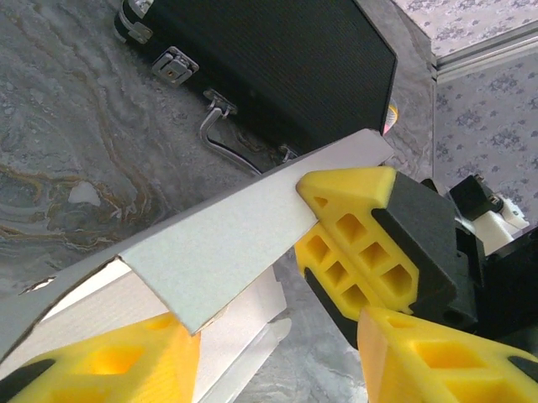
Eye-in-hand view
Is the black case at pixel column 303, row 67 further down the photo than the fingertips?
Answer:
No
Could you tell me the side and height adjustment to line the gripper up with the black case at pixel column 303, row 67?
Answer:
Right 2.5 cm, up 5.2 cm
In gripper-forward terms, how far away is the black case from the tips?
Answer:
27.6 cm
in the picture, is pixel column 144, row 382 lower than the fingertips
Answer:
Yes
